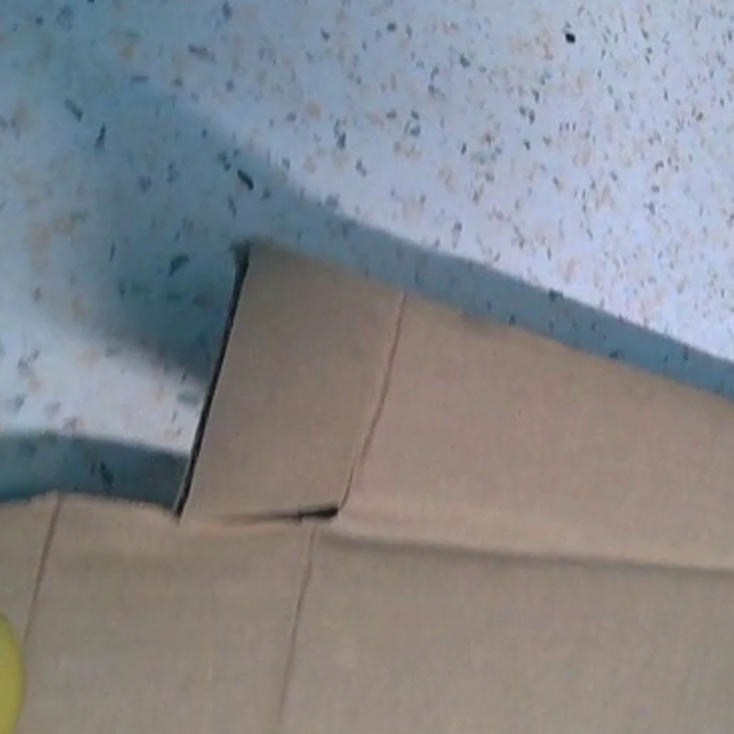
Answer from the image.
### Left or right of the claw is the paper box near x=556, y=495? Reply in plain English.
To bring the tool in line with the paper box near x=556, y=495, nudge it right.

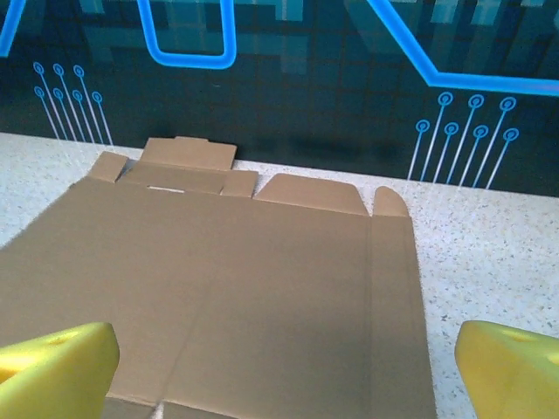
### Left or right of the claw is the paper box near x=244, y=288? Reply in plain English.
To bring the tool in line with the paper box near x=244, y=288, nudge it left.

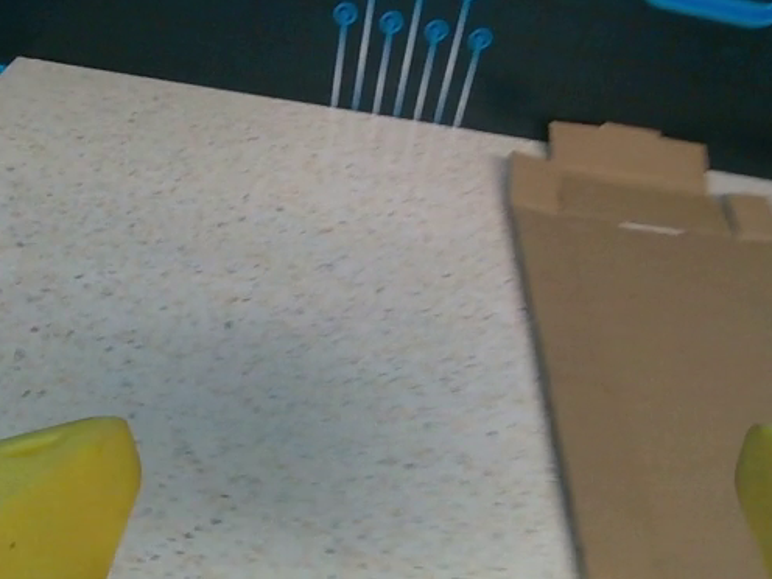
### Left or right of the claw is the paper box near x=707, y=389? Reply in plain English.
To bring the tool in line with the paper box near x=707, y=389, nudge it right.

